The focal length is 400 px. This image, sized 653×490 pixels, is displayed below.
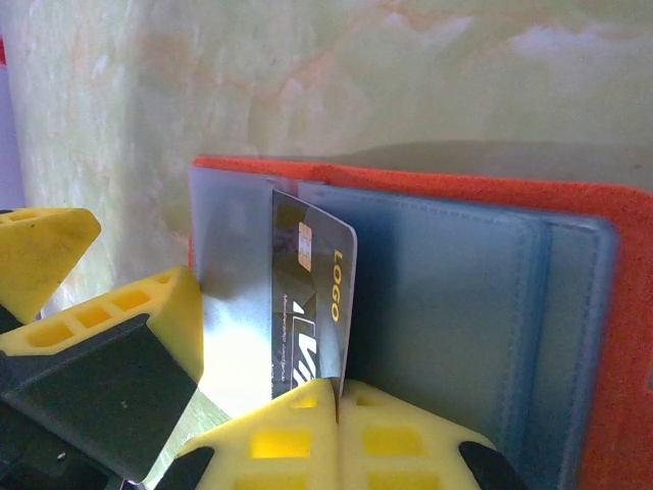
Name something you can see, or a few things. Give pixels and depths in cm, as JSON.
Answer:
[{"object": "orange-red card holder", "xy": [439, 296], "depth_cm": 7.8}]

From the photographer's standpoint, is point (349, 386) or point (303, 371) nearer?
point (349, 386)

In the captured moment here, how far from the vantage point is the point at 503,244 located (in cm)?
6.7

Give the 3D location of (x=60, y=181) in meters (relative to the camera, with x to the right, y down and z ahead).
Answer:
(-0.218, -0.052, 0.319)

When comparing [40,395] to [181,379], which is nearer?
[40,395]

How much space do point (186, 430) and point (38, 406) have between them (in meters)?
0.123

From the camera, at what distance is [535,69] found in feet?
0.225

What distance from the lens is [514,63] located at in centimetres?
7.1

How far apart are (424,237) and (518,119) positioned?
0.027 metres

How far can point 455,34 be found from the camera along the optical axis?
7.7 cm

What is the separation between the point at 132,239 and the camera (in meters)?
0.219

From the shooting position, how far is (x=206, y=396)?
179 mm

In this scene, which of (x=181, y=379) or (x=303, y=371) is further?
(x=181, y=379)

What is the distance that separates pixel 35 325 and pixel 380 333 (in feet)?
0.325

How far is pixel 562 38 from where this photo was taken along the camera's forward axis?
6.5cm

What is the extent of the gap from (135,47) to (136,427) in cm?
16.3

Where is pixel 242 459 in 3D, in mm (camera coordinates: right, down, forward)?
(-14, 33, 61)

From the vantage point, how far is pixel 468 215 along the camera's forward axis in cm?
7.1
